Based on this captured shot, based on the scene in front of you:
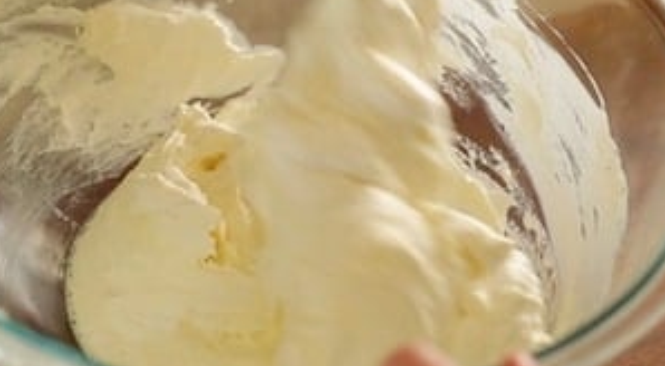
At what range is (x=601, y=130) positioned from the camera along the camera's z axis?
828 millimetres

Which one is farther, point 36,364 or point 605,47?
point 605,47

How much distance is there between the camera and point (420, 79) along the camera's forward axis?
0.76 metres

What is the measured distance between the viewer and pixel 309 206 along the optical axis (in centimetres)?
75

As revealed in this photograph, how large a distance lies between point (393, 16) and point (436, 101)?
0.04 meters

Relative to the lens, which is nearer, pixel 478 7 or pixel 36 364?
pixel 36 364

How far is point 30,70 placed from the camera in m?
0.86

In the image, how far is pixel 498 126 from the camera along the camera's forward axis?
0.87 meters

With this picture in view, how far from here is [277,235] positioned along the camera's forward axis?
0.76 metres

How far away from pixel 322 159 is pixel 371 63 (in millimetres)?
48

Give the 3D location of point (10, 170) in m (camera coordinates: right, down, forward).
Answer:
(-0.16, -0.01, 0.85)

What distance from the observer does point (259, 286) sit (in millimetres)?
782

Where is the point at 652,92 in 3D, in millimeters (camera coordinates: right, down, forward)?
(152, -43, 804)

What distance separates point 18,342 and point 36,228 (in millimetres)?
235

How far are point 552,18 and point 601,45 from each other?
0.03 metres

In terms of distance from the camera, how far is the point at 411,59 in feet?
2.46

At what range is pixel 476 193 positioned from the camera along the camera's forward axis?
84 centimetres

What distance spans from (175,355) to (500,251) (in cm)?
16

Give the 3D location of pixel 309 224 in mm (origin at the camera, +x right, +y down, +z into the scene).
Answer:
(-10, 18, 745)

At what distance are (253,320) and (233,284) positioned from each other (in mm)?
23

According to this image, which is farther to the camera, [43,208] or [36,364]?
[43,208]
